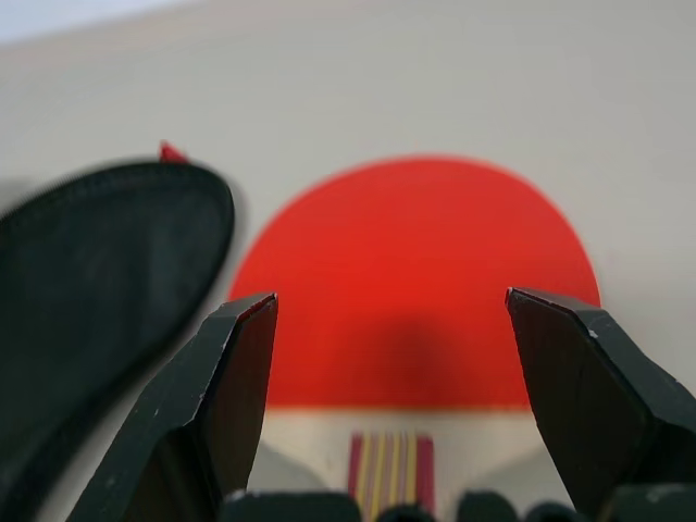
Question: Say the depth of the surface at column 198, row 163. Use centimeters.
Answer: 29.7 centimeters

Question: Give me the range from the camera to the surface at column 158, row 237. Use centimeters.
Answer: 24.5 centimeters

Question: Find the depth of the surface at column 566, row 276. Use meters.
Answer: 0.157 meters

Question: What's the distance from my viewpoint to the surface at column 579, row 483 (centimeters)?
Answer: 7.2 centimeters

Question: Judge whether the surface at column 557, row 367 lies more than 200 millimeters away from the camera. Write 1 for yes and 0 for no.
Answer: 0

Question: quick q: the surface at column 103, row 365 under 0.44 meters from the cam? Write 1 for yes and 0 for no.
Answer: 1

